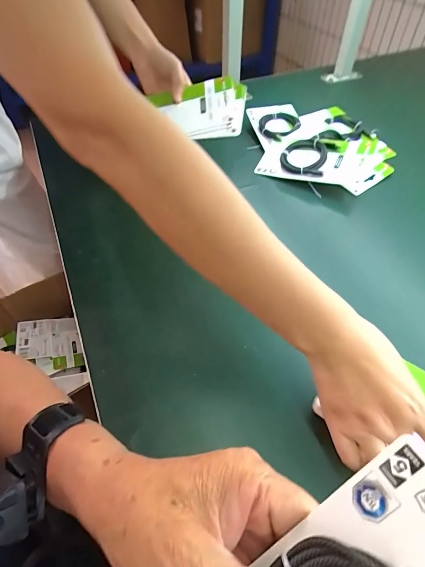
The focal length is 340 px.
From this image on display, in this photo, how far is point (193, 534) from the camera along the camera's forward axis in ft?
0.525

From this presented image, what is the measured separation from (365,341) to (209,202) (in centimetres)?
15.9

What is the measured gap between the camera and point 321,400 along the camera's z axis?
285mm

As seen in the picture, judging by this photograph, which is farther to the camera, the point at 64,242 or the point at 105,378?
the point at 64,242

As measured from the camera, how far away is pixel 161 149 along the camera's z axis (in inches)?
8.61

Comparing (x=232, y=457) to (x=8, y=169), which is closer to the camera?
(x=232, y=457)

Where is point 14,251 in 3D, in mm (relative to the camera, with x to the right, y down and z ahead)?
(-473, -75, 801)

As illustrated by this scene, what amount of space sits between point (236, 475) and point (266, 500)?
1.9cm

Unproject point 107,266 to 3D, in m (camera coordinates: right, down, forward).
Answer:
(-0.142, -0.023, 0.452)

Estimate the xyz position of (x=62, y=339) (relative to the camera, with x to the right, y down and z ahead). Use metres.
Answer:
(-0.354, 0.133, 0.795)

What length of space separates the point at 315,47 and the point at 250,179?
238.3cm

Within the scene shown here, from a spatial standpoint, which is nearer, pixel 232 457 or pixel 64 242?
pixel 232 457

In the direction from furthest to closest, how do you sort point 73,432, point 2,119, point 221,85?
point 2,119, point 221,85, point 73,432

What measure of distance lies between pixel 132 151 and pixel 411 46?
2.812ft

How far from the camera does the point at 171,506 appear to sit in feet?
0.556

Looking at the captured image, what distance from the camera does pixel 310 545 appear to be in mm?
151

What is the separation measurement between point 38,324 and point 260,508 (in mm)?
784

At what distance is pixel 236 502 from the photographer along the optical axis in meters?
0.171

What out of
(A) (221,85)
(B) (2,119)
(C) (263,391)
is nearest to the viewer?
(C) (263,391)

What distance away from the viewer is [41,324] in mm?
816

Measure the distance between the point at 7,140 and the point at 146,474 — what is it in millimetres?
702

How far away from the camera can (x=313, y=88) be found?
873 mm

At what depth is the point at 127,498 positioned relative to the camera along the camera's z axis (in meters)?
0.176
